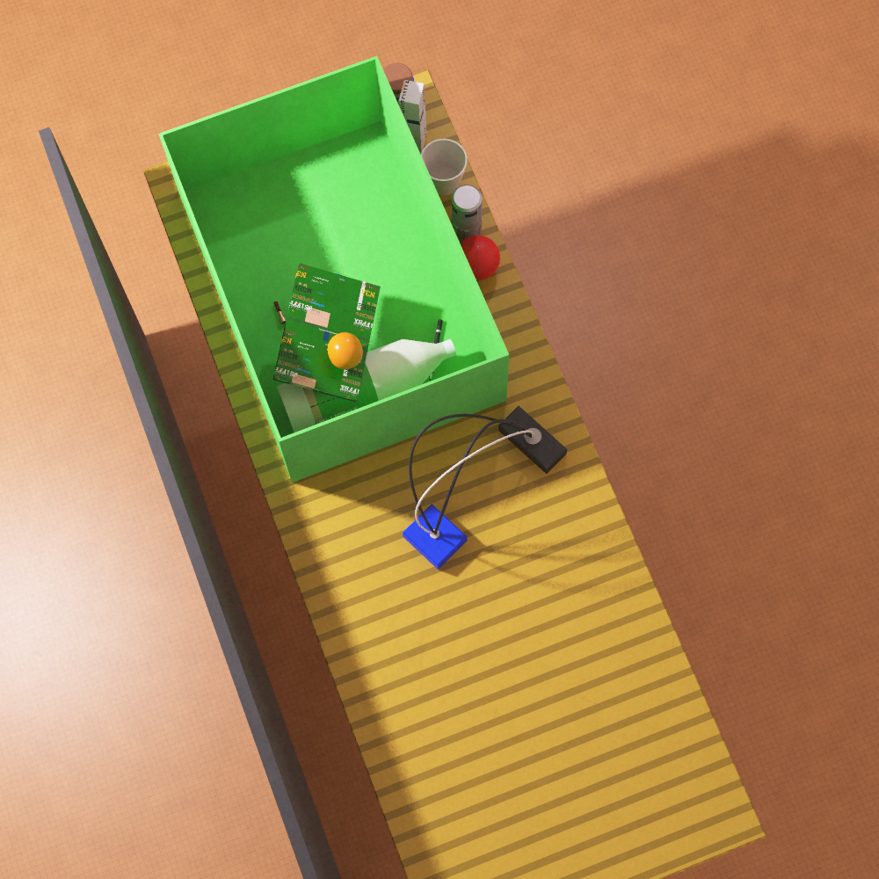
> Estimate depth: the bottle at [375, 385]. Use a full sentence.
The bottle at [375, 385] is at a depth of 3.04 metres.
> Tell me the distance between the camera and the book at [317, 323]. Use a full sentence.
From the lens, the book at [317, 323] is about 3.03 metres away.
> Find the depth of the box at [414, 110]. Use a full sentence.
The box at [414, 110] appears at a camera distance of 3.12 metres.
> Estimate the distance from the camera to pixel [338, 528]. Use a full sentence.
Measured from the camera, pixel [338, 528] is 3.04 metres away.
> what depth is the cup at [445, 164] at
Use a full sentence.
From the lens, the cup at [445, 164] is about 3.25 metres away.
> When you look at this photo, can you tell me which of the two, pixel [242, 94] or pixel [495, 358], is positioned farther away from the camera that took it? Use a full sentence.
Of the pair pixel [242, 94] and pixel [495, 358], the one farther out is pixel [242, 94].
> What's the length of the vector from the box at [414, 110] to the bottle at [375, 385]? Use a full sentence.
distance from the box at [414, 110] to the bottle at [375, 385] is roughly 0.50 metres
